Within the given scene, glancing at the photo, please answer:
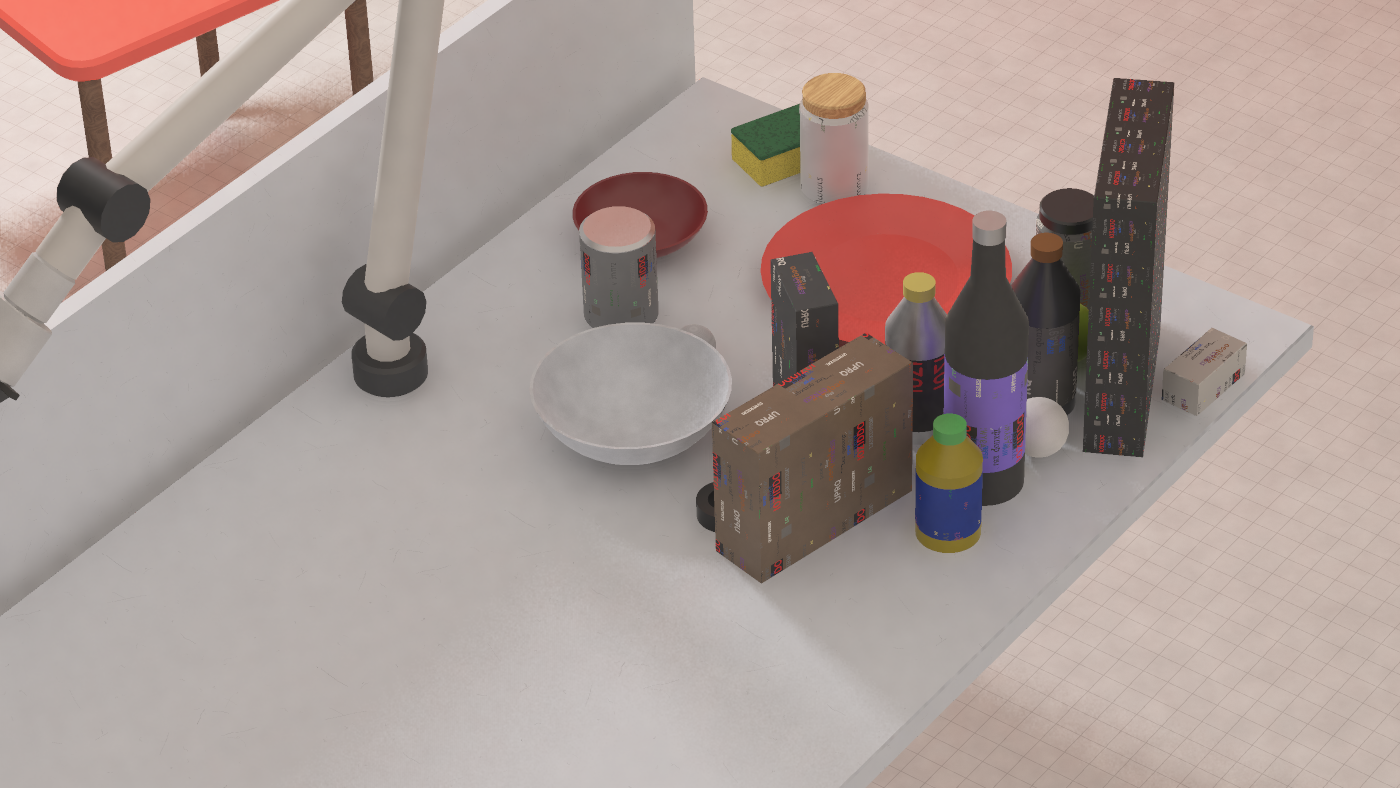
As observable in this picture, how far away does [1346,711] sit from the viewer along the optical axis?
4491 mm

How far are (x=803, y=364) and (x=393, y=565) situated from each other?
0.424 metres

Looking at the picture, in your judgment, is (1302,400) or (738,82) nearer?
(1302,400)

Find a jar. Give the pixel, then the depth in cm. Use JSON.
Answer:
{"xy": [834, 138], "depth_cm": 404.9}

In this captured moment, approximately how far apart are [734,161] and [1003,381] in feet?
2.036

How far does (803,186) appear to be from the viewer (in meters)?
4.113

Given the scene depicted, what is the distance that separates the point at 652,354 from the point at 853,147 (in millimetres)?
346

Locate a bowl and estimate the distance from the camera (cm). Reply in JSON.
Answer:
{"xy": [652, 198], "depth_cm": 410.6}

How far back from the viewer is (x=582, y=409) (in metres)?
3.851

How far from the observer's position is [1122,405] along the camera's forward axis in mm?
3750

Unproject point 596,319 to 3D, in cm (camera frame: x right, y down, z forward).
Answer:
(-10.1, -7.3, 394.3)

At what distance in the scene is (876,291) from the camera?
399.0 centimetres

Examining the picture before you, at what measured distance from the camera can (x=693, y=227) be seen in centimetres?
406.1

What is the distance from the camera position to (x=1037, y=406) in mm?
3760

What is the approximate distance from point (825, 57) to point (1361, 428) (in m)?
1.037

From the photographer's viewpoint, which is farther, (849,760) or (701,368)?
(701,368)

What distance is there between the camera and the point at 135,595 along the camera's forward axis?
3.671m

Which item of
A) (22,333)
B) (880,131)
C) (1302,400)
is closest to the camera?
(22,333)

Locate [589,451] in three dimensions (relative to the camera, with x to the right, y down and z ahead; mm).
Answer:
(-103, 53, 3743)
